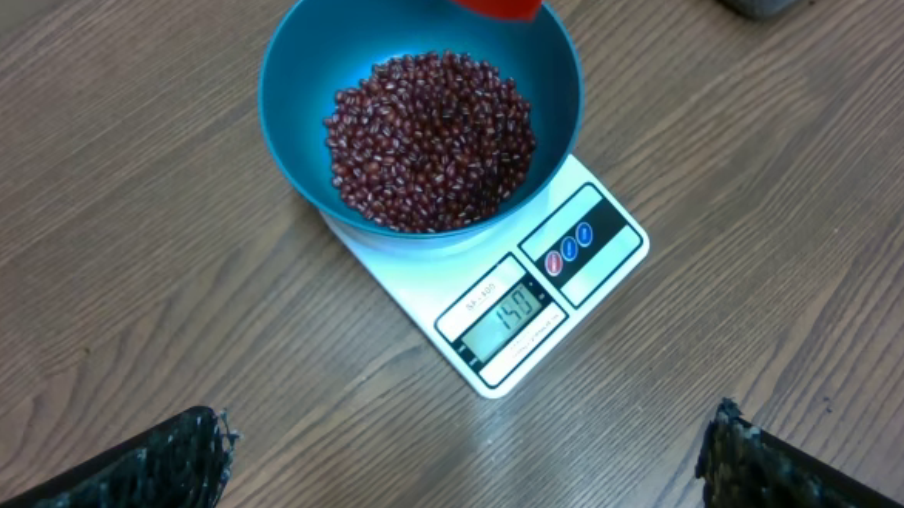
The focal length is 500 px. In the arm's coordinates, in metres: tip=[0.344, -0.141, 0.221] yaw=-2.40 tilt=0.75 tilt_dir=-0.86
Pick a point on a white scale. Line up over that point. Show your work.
White scale: pixel (495, 287)
Spot straight below the gripper: (457, 418)
Offset right in the image ~ 0.023 m
Offset up in the image ~ 0.078 m
Image right, in the arm's axes = (cos(yaw), sin(yaw)) = (cos(-2.40), sin(-2.40)) = (-0.737, -0.675)
Image up, in the arm's axes = (-sin(yaw), cos(yaw)) = (0.675, -0.737)
Move = offset right * image right + offset up * image up = 0.023 * (-0.737, -0.675) + 0.078 * (0.675, -0.737) = (0.036, -0.073) m
New position = tip + move = (0.344, -0.141) + (0.036, -0.073) = (0.380, -0.214) m
Distance to move = sqrt(0.036**2 + (-0.073)**2) = 0.081 m
Lined up to begin with (within 0.02 m)? 0.081 >= 0.02, so no
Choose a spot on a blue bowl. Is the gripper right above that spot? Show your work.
Blue bowl: pixel (363, 20)
Spot straight below the gripper: (457, 418)
Offset right in the image ~ -0.060 m
Offset up in the image ~ 0.227 m
Image right, in the arm's axes = (cos(yaw), sin(yaw)) = (cos(-2.40), sin(-2.40)) = (-0.737, -0.675)
Image up, in the arm's axes = (-sin(yaw), cos(yaw)) = (0.675, -0.737)
Move = offset right * image right + offset up * image up = -0.060 * (-0.737, -0.675) + 0.227 * (0.675, -0.737) = (0.197, -0.127) m
New position = tip + move = (0.344, -0.141) + (0.197, -0.127) = (0.541, -0.268) m
Distance to move = sqrt(0.197**2 + (-0.127)**2) = 0.234 m
Lined up (within 0.02 m)? 0.234 >= 0.02, so no
